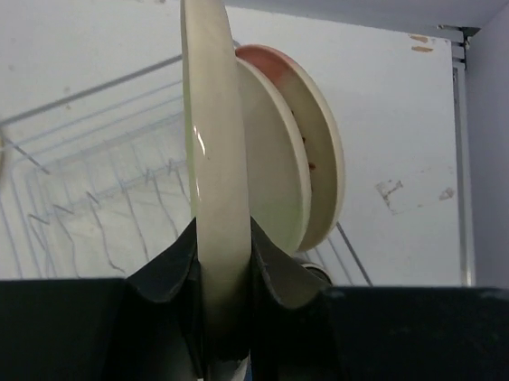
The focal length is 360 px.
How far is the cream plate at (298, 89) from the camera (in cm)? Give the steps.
True size: about 15.8 cm
Edge pixels: (273, 48), (331, 228)
Apparent size = sqrt((331 - 273)^2 + (228 - 48)^2) = 189 px
Depth = focal length * true size / apparent size = 360 * 15.8 / 189 = 30.1 cm
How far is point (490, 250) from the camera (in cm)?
44.1
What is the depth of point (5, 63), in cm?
50.1
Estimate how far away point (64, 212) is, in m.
0.439
